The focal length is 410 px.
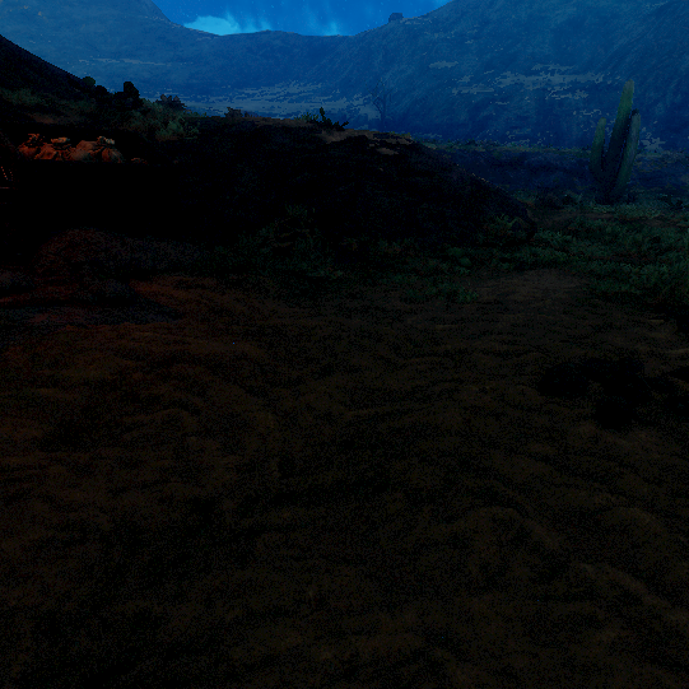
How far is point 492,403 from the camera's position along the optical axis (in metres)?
1.90

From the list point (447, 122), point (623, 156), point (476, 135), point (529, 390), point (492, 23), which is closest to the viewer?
point (529, 390)

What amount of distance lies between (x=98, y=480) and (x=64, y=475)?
0.13m

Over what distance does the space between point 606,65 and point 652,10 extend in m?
10.7

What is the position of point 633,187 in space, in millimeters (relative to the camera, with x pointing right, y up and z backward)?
(14746, 8004, -19837)

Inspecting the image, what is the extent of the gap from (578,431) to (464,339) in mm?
1173

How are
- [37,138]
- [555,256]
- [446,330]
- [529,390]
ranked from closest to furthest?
[529,390] < [446,330] < [37,138] < [555,256]

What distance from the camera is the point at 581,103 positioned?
1618 inches

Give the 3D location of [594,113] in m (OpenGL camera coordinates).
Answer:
(25.44, 23.47, -39.36)

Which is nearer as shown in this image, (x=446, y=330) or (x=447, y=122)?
(x=446, y=330)

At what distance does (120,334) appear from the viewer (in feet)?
8.13

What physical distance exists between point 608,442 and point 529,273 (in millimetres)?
3720

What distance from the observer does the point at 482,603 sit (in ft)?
3.23

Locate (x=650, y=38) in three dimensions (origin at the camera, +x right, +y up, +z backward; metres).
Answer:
(34.97, 34.93, -43.58)

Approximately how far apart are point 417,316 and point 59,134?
4469 mm

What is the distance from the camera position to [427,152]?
8.12 meters

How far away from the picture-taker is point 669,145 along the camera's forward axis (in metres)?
32.6

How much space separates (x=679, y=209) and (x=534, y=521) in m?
14.4

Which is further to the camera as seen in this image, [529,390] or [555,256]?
[555,256]

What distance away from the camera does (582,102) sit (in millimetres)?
41211

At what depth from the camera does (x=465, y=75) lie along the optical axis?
5647 cm

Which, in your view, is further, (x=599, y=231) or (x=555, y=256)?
(x=599, y=231)

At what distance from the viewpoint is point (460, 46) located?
204ft
